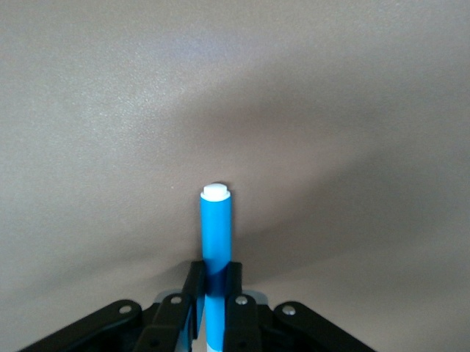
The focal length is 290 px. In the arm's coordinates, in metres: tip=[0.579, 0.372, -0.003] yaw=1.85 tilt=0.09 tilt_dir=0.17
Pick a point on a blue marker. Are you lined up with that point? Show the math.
Blue marker: at (217, 235)
Going straight down, the gripper lands at: (218, 280)
Gap right in the image ≈ 0.001 m
Gap up in the image ≈ 0.032 m
Image right, in the arm's axes = (cos(yaw), sin(yaw)) = (cos(1.85), sin(1.85)) = (-0.276, 0.961)
Image up, in the arm's axes = (-sin(yaw), cos(yaw)) = (-0.961, -0.276)
Move = gap right × image right + gap up × image up = 0.001 × (-0.276, 0.961) + 0.032 × (-0.961, -0.276) = (-0.031, -0.008) m
Target = tip + move = (0.579, 0.372) + (-0.031, -0.008) = (0.548, 0.364) m
Length of the move = √((-0.031)² + (-0.008)²) = 0.032 m
Lined up (within 0.02 m)? 0.032 ≥ 0.02, so no
